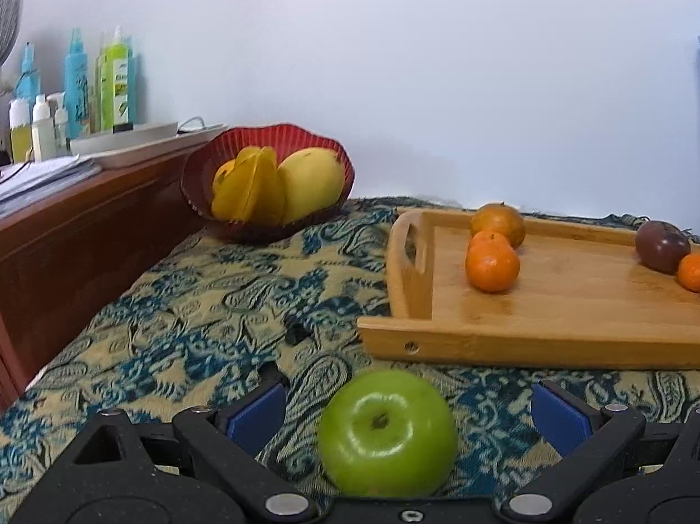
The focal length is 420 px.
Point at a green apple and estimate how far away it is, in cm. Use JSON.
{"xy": [388, 434], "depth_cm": 14.2}
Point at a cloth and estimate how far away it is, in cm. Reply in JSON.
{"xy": [191, 312], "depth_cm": 29.2}
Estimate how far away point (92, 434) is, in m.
0.071
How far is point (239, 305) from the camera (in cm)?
30.3
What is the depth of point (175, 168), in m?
0.461
